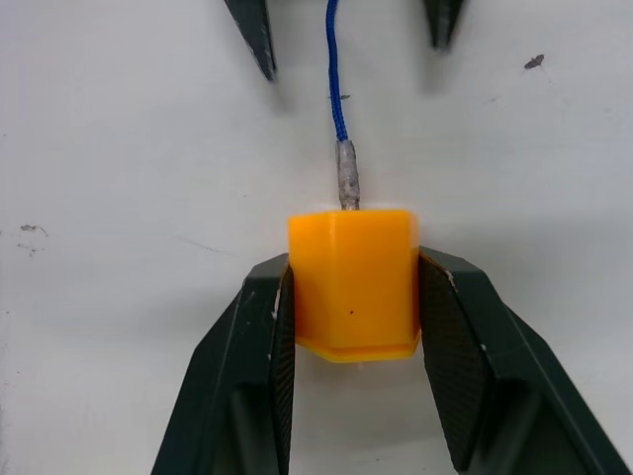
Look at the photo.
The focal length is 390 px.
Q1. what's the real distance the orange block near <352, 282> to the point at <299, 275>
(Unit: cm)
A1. 1.3 cm.

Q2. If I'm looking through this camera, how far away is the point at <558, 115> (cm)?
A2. 11.5 cm.

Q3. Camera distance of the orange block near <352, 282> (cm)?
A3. 8.2 cm.

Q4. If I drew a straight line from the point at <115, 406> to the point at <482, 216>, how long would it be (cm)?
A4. 11.2 cm.

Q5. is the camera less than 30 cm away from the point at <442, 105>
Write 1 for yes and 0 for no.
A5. 1

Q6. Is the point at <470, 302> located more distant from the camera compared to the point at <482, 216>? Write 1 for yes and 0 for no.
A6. 0

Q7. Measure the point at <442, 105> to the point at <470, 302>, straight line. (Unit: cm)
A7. 6.8 cm.

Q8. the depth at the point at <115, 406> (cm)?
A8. 10.1 cm.

